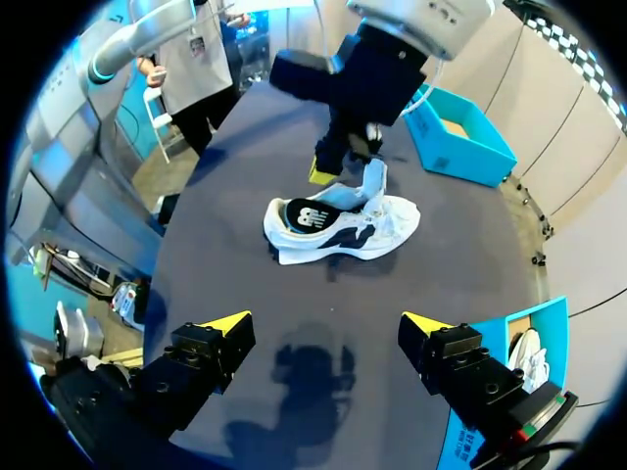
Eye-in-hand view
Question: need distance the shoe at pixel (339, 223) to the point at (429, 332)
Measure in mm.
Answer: Approximately 228 mm.

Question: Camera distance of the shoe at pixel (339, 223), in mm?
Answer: It's about 297 mm away.

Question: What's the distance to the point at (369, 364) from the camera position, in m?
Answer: Approximately 0.301 m.

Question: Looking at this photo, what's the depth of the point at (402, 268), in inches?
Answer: That's 14.9 in.

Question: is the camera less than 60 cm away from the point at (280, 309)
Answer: yes

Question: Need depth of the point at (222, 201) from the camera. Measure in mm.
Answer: It's 425 mm away.

